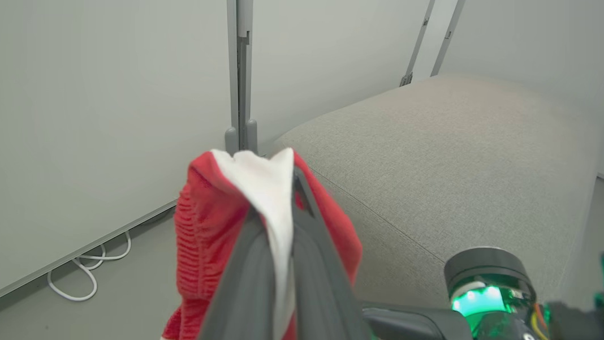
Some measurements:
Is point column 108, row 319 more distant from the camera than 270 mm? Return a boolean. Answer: true
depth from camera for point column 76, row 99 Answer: 476 mm
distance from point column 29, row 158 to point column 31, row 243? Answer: 198 mm
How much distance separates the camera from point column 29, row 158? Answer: 464 mm
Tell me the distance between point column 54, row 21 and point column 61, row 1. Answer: 34 mm
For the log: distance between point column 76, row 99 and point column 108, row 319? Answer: 471 mm
